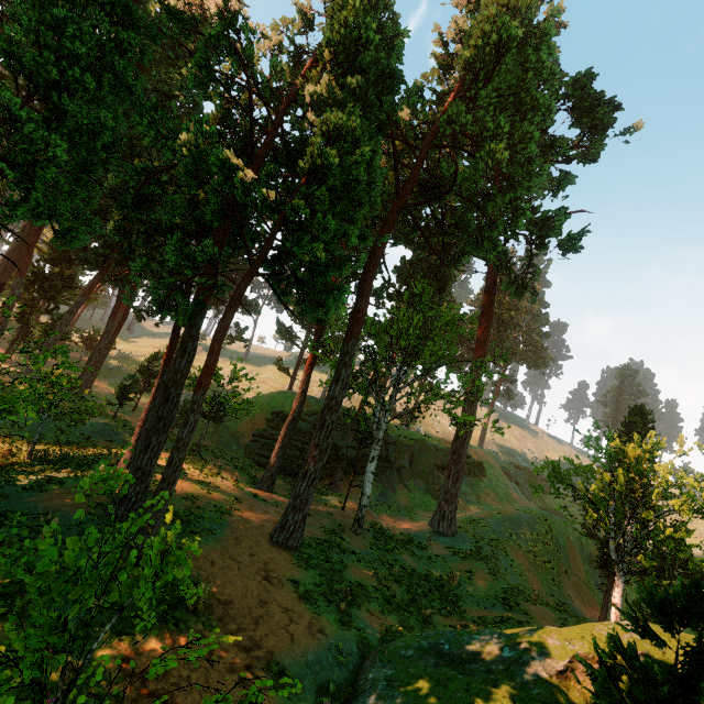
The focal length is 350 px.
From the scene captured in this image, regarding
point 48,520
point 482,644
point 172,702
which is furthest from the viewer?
point 48,520

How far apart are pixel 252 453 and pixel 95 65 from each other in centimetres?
2973

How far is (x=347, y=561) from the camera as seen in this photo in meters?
17.6

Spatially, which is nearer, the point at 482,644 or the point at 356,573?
the point at 482,644

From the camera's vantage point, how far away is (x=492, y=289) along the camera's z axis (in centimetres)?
3078

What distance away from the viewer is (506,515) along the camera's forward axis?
32.4 meters

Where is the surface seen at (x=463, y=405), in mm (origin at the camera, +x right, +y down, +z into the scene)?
(8812, 4211, 27781)

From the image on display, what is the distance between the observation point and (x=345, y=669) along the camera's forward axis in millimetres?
10469

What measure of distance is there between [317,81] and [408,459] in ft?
120

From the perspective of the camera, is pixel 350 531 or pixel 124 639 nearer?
pixel 124 639

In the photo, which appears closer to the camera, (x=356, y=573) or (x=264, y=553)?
(x=264, y=553)

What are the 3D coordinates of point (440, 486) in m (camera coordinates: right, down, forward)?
(9.83, 14.95, 39.06)

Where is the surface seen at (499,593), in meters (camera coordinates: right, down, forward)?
(8.18, 13.35, 19.47)

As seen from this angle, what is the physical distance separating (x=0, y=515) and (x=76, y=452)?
32.2 feet

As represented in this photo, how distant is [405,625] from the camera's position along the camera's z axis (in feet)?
45.3

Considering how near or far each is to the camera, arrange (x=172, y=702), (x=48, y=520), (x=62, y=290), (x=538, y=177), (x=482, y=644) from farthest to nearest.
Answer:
1. (x=62, y=290)
2. (x=538, y=177)
3. (x=48, y=520)
4. (x=482, y=644)
5. (x=172, y=702)

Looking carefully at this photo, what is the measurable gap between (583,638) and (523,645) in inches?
65.9

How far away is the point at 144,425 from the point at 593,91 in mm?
37405

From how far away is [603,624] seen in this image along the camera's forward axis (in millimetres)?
10398

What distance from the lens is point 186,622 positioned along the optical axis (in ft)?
32.6

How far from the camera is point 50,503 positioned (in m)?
14.1

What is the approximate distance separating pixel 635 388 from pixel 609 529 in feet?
223

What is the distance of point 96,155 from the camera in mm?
15148
